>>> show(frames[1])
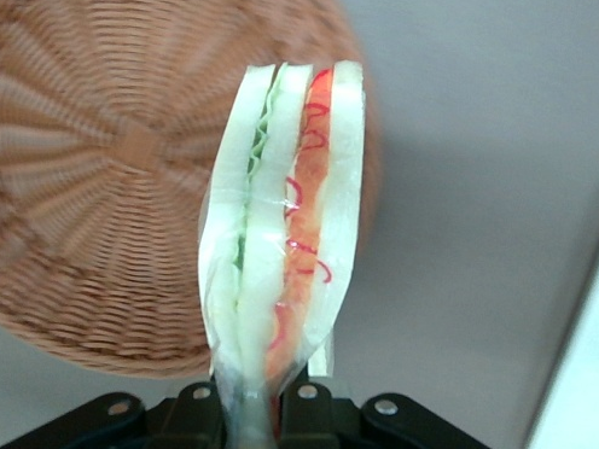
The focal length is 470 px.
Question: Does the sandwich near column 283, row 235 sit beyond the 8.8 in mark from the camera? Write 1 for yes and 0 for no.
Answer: 0

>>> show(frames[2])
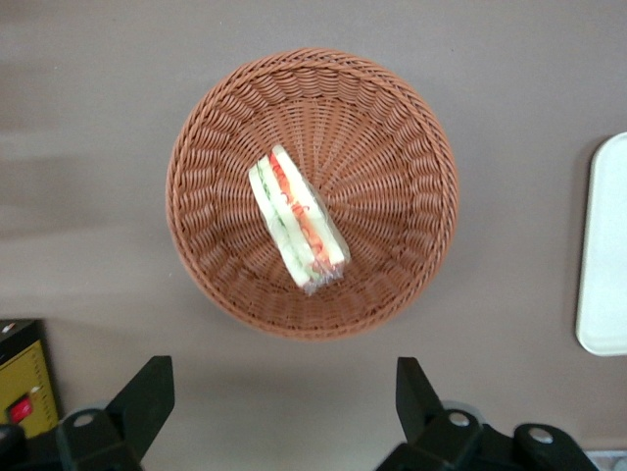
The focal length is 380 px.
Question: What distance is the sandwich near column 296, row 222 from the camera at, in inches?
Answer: About 13.5 in.

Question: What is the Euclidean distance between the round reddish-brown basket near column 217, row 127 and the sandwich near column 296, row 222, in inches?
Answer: About 5.3 in.

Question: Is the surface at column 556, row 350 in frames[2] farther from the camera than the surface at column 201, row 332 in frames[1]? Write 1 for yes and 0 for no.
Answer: 1

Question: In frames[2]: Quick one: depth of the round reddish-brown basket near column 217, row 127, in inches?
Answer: About 15.1 in.

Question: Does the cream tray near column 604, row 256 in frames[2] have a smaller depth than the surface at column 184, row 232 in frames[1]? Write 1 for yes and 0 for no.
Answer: 0

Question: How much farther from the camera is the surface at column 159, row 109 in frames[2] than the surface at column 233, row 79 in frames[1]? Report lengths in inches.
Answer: 5.1 in.

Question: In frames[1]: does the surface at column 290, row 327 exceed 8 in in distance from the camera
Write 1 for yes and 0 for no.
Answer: 0

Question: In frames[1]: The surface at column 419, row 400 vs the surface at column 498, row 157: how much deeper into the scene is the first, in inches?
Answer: About 2.6 in.

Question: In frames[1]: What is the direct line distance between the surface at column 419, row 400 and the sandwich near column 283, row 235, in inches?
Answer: About 11.0 in.

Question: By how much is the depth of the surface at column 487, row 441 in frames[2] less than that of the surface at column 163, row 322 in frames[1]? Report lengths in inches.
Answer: 8.9 in.

